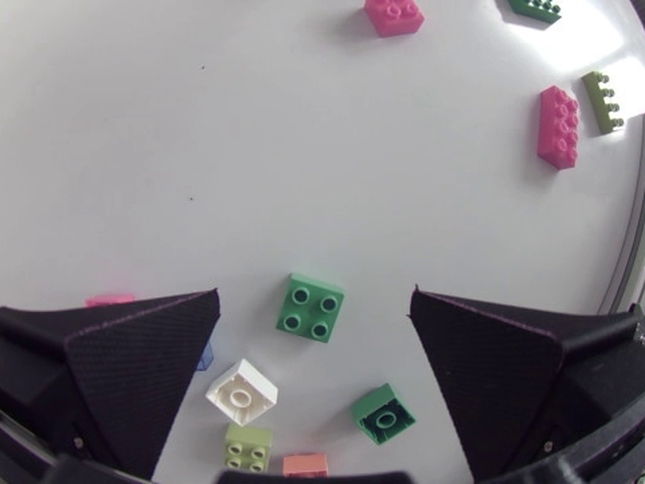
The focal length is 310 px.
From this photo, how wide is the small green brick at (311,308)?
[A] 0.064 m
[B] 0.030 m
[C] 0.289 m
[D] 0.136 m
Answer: [B] 0.030 m
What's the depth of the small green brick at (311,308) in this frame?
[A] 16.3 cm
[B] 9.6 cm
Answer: [A] 16.3 cm
